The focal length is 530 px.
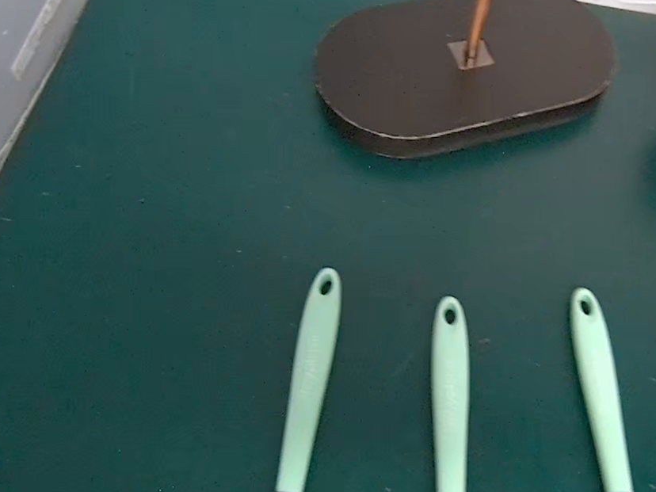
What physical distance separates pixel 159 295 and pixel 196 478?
0.319 ft

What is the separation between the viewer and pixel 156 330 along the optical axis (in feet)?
0.989

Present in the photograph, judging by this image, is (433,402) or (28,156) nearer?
(433,402)

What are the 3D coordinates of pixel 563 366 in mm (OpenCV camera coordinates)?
(128, 61, 266)

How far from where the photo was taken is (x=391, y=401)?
26.7 centimetres

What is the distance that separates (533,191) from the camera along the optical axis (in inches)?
12.84

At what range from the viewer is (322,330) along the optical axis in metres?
0.285

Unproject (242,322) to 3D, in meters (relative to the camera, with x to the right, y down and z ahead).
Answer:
(-0.043, 0.039, 0.299)

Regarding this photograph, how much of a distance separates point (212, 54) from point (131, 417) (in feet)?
0.789

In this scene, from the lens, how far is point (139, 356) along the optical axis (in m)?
0.295

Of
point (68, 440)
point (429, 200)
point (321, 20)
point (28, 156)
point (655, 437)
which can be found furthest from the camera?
point (321, 20)

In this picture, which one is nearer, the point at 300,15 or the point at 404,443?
the point at 404,443

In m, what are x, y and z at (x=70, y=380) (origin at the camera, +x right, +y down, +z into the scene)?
(-0.124, 0.065, 0.293)

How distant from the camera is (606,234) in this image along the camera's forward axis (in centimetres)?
30.5

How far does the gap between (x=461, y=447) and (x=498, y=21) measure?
0.921 feet

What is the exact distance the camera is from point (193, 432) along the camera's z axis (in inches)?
10.66

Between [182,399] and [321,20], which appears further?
[321,20]

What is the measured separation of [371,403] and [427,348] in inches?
1.62

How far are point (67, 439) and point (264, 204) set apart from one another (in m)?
0.152

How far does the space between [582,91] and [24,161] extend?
351 mm

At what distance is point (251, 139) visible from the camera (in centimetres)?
36.6

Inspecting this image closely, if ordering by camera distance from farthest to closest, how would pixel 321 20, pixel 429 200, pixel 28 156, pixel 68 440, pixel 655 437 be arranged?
pixel 321 20
pixel 28 156
pixel 429 200
pixel 68 440
pixel 655 437

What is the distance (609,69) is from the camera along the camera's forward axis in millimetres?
348
